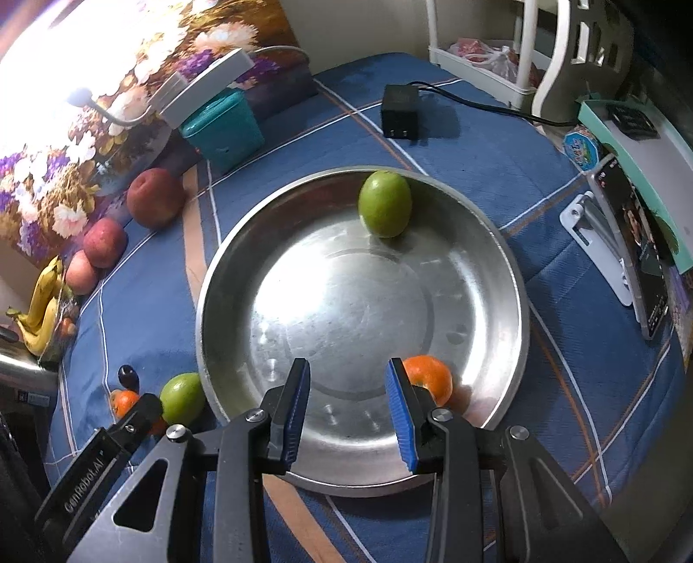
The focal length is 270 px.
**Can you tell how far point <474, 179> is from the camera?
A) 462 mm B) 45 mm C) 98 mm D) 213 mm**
D) 213 mm

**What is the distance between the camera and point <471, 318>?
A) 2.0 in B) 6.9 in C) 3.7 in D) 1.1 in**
B) 6.9 in

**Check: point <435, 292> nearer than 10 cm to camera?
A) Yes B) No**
B) No

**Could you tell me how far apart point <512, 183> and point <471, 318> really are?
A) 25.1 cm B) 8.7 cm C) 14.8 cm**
C) 14.8 cm

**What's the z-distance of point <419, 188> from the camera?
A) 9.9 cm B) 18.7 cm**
B) 18.7 cm

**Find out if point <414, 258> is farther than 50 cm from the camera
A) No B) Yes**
A) No

